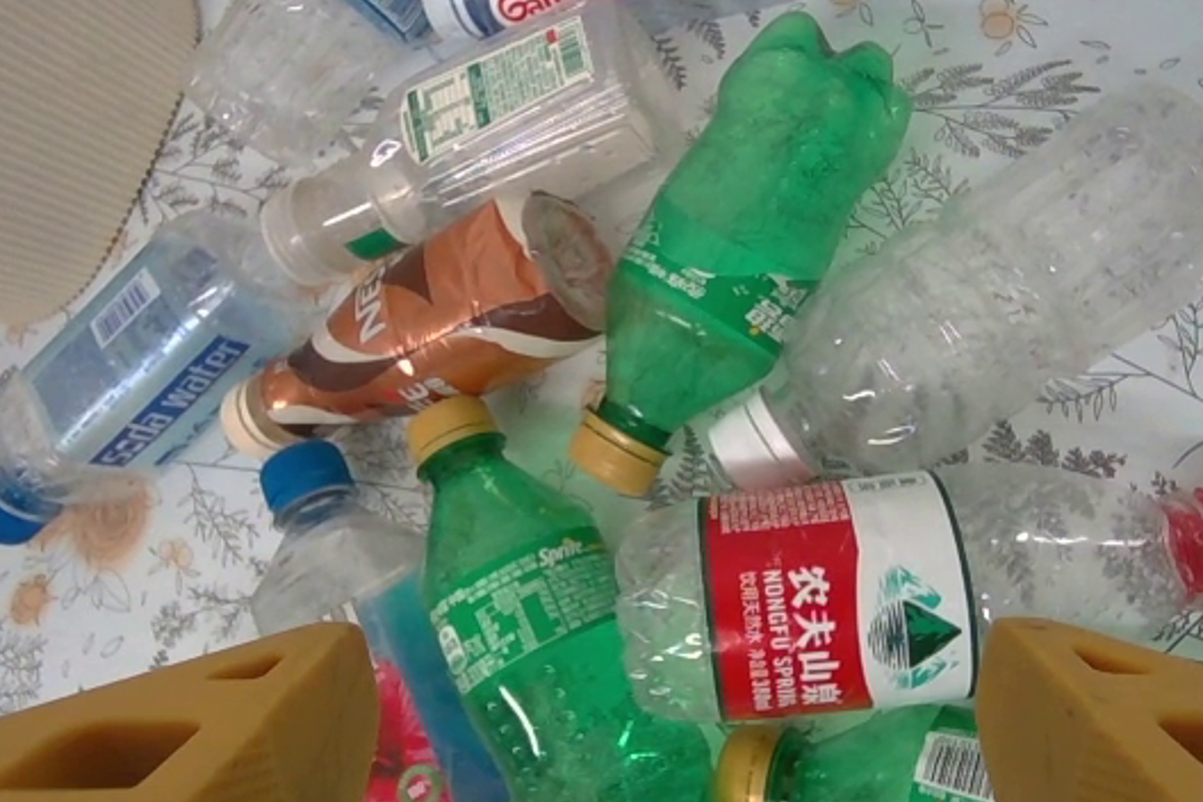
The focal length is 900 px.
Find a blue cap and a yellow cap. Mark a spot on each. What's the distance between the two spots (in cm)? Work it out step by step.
Blue cap: at (301, 468), depth ≈ 32.3 cm
Yellow cap: at (627, 465), depth ≈ 28.3 cm
Gap in the image plane ≈ 12.0 cm
Depth gap = 32.3 - 28.3 = 4.0 cm
Total distance = sqrt(gap in the image plane^2 + depth gap^2) = sqrt(12.0^2 + 4.0^2) = 12.6 cm
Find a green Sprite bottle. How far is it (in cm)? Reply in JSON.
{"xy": [889, 798], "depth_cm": 22.7}
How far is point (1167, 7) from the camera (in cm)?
29.9
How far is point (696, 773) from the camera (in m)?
0.258
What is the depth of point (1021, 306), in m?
0.237
